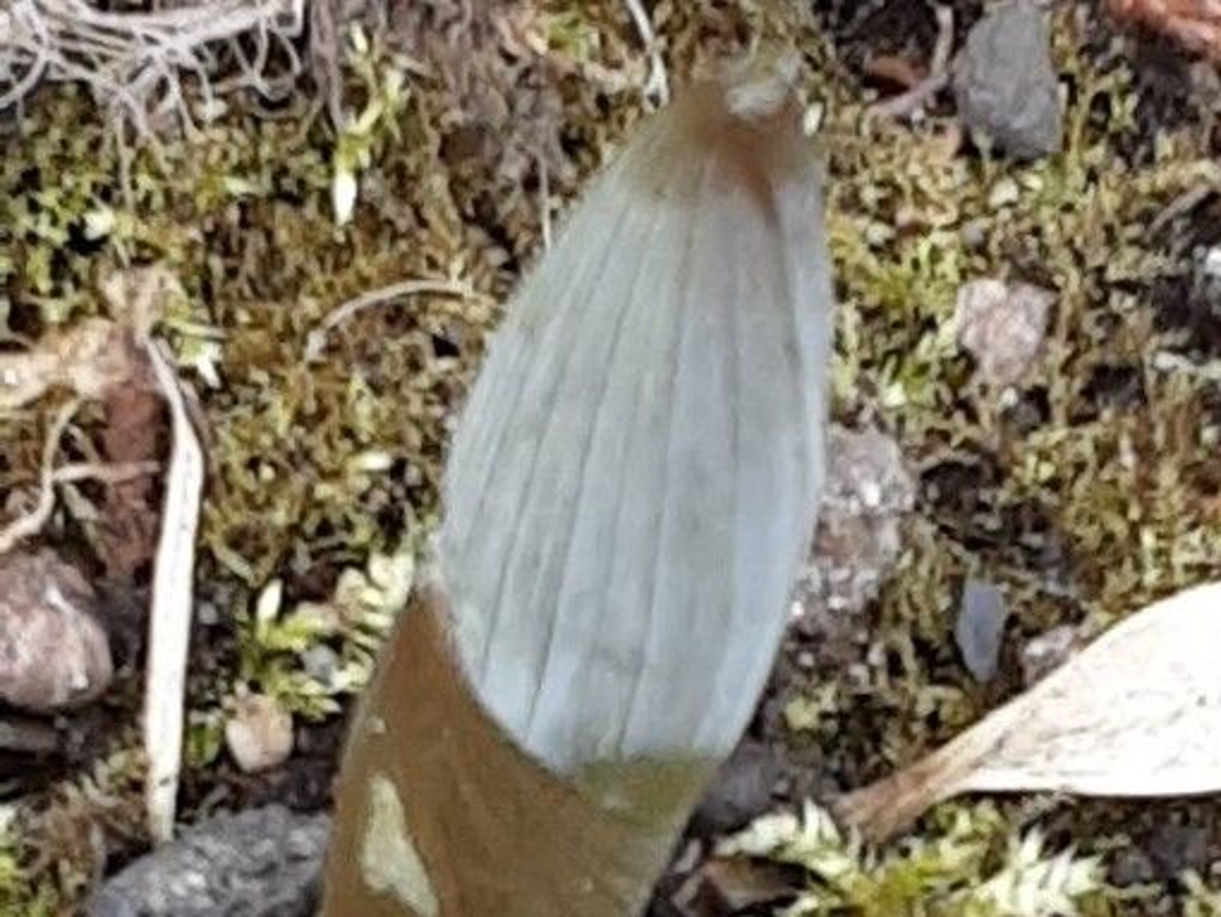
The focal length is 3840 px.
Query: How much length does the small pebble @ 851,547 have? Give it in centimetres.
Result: 1.3 centimeters.
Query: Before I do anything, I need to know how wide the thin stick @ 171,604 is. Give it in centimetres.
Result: 0.2 centimeters.
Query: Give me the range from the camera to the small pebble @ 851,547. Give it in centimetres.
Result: 19.9 centimeters.
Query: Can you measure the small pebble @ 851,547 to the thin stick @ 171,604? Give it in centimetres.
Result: 3.5 centimeters.
